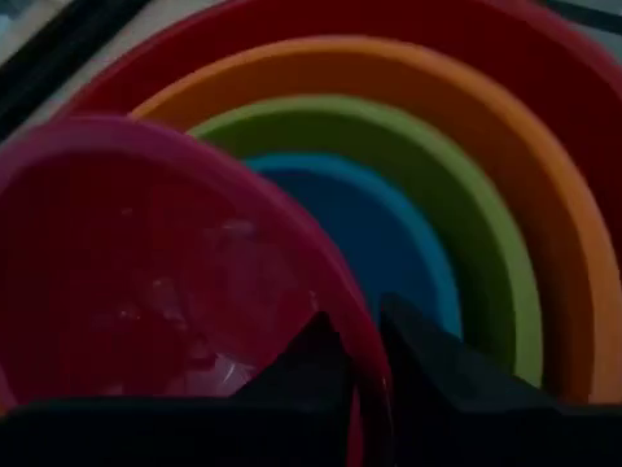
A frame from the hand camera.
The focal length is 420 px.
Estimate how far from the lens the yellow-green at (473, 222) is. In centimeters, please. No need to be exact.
15
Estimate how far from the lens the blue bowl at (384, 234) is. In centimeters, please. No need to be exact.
18
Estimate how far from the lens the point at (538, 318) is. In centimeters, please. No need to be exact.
13
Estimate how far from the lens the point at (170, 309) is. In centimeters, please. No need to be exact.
14
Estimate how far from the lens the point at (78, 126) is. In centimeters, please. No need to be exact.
10
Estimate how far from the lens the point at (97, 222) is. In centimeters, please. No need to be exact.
13
